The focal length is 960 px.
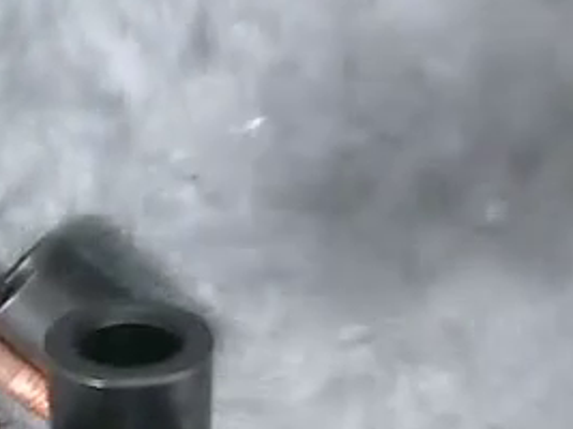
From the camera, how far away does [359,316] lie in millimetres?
167

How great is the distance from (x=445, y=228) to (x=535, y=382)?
36mm

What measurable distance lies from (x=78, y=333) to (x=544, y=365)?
9.1 cm

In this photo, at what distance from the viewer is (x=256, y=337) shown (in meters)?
0.167

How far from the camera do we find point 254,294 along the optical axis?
16.4 cm

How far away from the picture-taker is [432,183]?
6.20 inches

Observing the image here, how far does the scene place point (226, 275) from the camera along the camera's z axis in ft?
0.531

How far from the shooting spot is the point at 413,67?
149 mm

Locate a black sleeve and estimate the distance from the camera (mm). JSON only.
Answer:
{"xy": [127, 425], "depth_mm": 108}

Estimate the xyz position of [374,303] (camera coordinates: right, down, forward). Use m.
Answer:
(0.015, 0.015, 0.166)

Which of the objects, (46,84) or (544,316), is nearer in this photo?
(46,84)

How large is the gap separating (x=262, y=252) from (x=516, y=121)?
1.72 inches

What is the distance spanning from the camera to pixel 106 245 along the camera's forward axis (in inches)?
6.22

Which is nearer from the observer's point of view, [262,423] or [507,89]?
[507,89]

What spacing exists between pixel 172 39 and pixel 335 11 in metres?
0.024

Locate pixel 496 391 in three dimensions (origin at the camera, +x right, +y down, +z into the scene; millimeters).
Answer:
(37, 32, 175)

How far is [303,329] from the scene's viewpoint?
16.7cm
